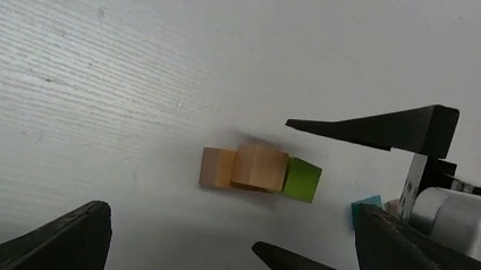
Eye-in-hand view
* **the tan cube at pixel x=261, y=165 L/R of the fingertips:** right
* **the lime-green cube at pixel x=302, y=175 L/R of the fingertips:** right
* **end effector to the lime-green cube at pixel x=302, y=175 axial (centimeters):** 10
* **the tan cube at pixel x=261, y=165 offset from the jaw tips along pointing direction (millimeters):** 91
